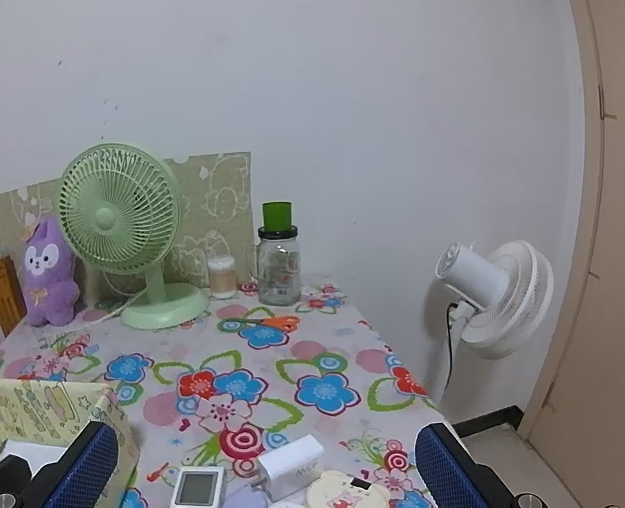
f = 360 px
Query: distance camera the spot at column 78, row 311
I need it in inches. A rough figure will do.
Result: Around 25 inches.
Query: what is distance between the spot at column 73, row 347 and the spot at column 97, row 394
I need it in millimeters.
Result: Around 314 millimeters.
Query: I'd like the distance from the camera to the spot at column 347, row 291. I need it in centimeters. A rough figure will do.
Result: Around 85 centimeters.
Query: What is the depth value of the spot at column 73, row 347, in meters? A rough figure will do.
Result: Around 0.50 meters.
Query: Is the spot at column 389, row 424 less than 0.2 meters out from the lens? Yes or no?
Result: No.
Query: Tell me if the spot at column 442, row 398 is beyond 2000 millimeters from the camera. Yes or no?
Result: No.
